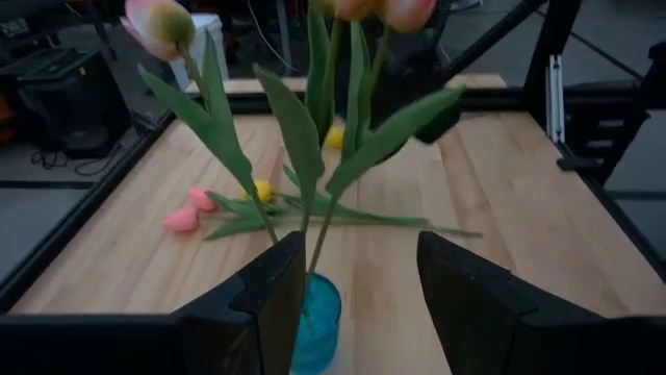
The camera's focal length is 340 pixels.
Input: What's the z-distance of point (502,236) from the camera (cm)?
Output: 42.6 centimetres
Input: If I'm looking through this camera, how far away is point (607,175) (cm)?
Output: 72.1 centimetres
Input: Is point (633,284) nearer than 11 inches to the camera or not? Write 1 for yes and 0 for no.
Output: 0
